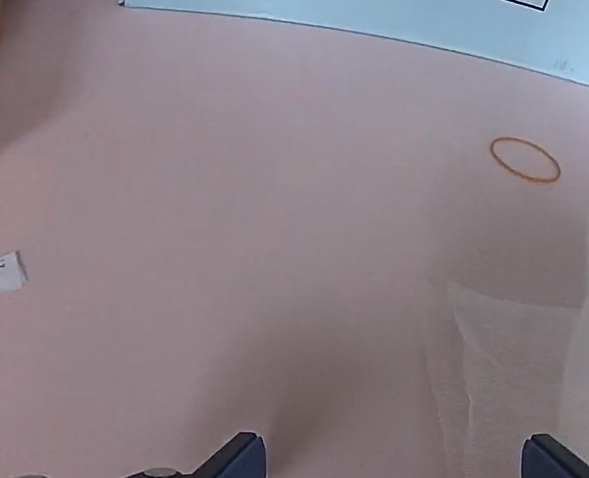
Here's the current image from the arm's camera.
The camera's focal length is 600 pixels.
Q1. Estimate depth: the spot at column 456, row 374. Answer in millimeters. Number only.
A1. 209

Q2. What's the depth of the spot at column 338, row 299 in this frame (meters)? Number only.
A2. 0.226

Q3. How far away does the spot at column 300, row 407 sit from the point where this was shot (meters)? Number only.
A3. 0.189

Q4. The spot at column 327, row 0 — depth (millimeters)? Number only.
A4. 399

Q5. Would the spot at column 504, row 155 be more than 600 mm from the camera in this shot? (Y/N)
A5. N

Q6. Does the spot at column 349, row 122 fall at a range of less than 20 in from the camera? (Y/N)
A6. Y

